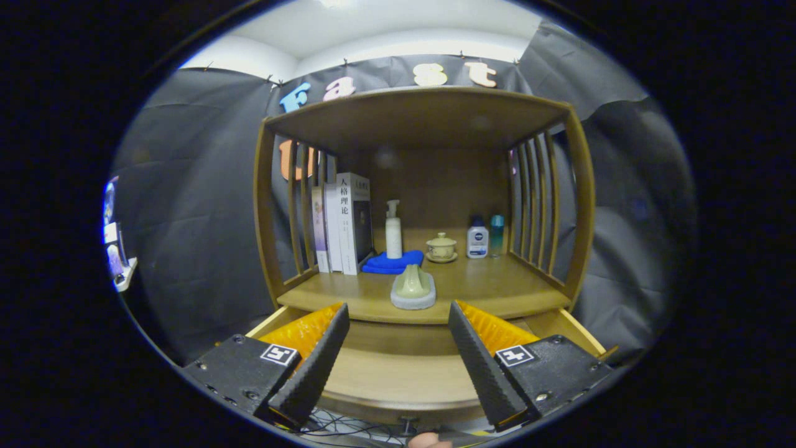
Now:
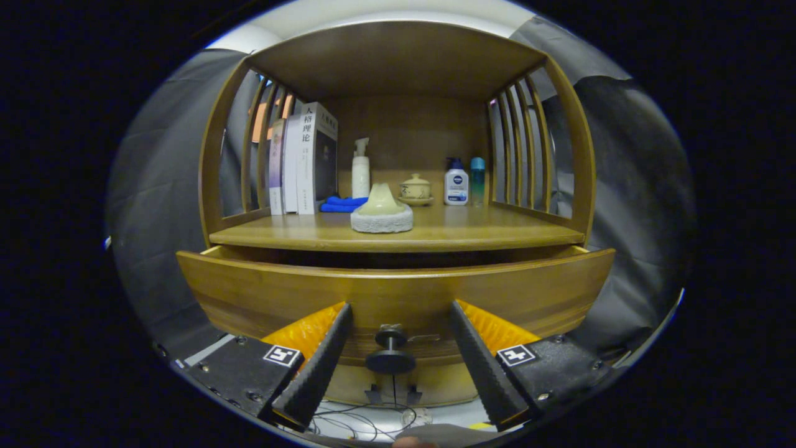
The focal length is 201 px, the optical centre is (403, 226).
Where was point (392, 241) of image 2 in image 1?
[422, 318]
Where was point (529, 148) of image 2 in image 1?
[541, 213]
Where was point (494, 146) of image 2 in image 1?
[513, 198]
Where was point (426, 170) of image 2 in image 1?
[450, 228]
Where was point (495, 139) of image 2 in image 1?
[514, 192]
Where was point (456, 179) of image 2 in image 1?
[477, 236]
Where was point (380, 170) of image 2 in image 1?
[410, 229]
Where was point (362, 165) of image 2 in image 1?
[395, 227]
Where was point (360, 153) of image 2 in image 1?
[392, 214]
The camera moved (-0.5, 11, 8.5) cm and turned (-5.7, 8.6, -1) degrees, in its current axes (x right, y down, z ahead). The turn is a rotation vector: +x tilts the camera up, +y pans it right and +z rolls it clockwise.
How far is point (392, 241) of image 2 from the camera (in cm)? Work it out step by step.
Same point in image 1: (422, 318)
Lens distortion: too large to triangulate
Depth by eye: about 19.0 cm
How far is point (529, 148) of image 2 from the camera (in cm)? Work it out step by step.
Same point in image 1: (541, 213)
Lens distortion: too large to triangulate
Depth by eye: about 30.4 cm
